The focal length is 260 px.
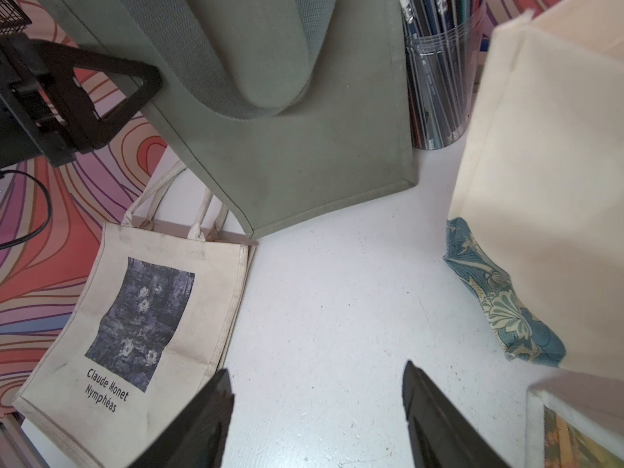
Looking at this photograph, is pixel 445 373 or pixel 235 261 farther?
pixel 235 261

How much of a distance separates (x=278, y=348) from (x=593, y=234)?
316 mm

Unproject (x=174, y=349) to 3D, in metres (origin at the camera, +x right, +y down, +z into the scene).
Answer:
(-0.202, 0.159, 0.394)

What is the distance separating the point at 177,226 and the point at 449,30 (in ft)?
1.606

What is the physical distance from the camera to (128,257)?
0.504 m

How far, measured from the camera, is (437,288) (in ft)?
0.959

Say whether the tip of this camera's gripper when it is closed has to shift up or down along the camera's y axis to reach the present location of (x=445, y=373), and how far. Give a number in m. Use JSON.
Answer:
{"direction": "down", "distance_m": 0.082}

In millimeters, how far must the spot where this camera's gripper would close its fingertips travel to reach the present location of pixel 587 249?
131

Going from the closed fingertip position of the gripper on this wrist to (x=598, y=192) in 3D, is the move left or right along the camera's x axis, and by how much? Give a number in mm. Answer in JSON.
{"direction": "right", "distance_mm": 105}

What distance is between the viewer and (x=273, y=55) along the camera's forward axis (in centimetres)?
21.1

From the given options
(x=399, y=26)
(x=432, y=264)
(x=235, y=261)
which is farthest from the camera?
(x=235, y=261)

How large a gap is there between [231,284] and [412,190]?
11.35 inches

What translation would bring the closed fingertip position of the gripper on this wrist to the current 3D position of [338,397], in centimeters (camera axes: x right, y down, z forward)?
(2.6, 12.0, 19.7)

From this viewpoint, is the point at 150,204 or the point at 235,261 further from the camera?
the point at 150,204

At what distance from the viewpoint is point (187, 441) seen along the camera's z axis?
7.4 cm

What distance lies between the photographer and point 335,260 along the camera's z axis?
0.353 meters

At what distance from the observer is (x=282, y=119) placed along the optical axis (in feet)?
0.862

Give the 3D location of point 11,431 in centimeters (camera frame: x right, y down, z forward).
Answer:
(-51.8, 32.0, 47.2)

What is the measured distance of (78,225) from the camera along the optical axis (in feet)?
1.783

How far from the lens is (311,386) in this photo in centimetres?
30.8

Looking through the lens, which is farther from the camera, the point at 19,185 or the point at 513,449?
the point at 19,185

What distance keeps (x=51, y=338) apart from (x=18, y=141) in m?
0.530

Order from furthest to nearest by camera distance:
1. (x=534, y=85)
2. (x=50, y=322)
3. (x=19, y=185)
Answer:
(x=50, y=322) → (x=19, y=185) → (x=534, y=85)

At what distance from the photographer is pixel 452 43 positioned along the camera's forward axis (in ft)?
0.781

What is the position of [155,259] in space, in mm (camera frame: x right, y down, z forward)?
(-276, 43, 473)

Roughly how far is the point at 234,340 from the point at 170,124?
0.261 metres

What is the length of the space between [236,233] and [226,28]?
0.286m
